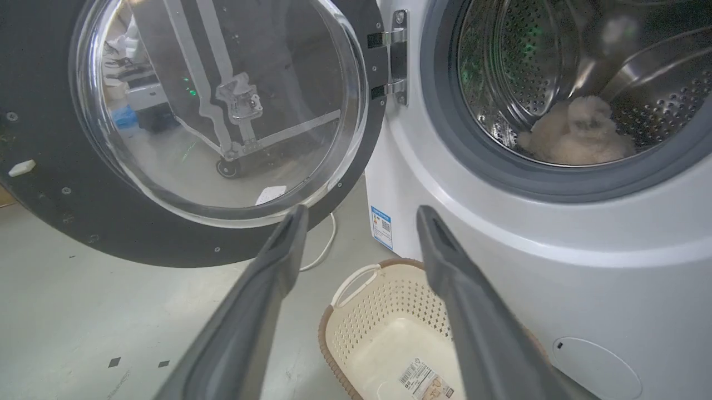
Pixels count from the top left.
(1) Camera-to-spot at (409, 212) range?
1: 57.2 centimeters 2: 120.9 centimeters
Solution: 1
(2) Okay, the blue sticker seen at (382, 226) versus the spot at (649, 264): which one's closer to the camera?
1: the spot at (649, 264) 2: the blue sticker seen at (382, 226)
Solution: 1
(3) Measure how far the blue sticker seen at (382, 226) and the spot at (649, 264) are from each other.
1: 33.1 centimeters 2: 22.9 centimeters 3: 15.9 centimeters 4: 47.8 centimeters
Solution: 4
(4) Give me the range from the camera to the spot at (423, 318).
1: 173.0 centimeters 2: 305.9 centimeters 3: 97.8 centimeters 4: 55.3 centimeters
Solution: 4
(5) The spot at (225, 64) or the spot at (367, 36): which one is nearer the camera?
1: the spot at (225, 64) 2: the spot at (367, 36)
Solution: 1
